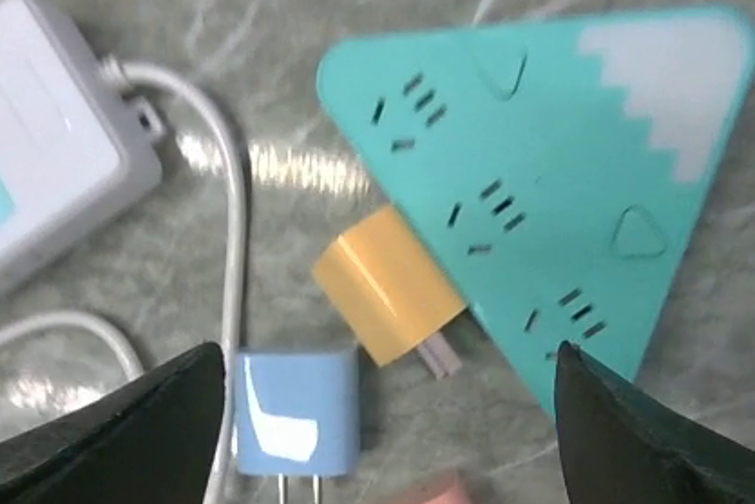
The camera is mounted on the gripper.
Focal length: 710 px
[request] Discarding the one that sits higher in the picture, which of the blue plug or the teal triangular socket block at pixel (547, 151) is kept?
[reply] the blue plug
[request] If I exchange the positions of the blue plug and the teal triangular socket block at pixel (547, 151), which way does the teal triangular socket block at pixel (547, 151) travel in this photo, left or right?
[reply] left
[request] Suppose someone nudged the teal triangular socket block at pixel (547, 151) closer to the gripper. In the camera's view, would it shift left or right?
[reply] left
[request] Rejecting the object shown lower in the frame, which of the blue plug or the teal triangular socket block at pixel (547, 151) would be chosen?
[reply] the teal triangular socket block
